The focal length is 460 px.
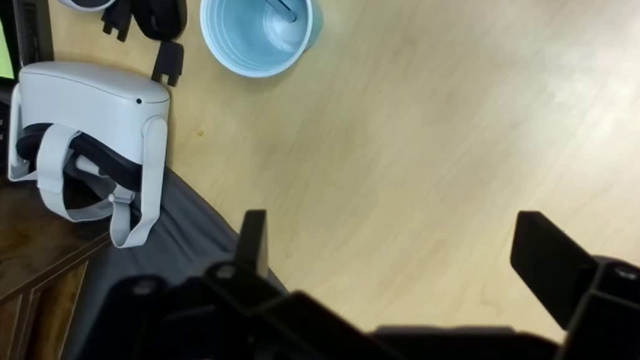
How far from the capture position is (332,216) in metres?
0.533

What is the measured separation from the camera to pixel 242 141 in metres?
0.532

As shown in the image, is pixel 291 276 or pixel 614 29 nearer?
pixel 614 29

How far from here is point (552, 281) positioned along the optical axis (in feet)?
0.451

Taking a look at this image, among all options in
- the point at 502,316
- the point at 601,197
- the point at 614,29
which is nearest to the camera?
the point at 614,29

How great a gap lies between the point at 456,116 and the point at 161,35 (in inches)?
13.03

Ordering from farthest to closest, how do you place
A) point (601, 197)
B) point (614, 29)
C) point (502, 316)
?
point (502, 316)
point (601, 197)
point (614, 29)

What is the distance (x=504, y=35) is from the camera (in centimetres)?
44.2

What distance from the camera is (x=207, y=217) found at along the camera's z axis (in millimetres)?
550

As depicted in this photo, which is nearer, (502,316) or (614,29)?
(614,29)

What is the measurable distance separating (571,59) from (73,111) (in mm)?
497

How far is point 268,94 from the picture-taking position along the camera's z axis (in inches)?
20.08

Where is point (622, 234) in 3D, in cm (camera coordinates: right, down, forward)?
(30.6, 5.5, 47.8)

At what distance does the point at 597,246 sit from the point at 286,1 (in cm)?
41.0

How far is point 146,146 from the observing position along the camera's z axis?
1.579ft

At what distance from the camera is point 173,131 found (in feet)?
1.804

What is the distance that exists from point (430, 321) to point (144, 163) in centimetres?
37.4

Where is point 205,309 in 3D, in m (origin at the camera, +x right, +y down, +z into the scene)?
(-0.028, 0.032, 0.111)

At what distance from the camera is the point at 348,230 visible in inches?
21.04

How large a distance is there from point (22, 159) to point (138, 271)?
195mm

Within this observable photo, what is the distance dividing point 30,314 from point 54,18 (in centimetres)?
34.6

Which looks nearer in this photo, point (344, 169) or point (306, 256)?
point (344, 169)

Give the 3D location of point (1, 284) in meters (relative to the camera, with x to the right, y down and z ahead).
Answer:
(-0.295, 0.097, 0.413)
